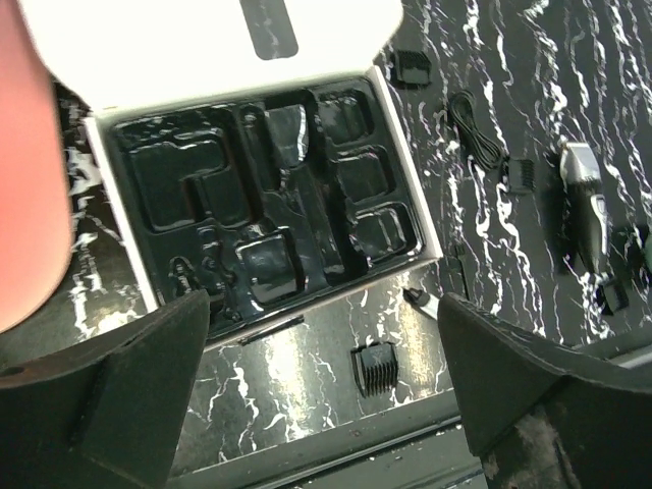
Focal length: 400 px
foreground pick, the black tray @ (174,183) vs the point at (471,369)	The point at (471,369).
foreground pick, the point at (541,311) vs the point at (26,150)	The point at (26,150).
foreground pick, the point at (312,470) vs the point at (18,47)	The point at (18,47).
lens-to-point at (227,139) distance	15 inches.
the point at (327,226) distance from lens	15 inches.
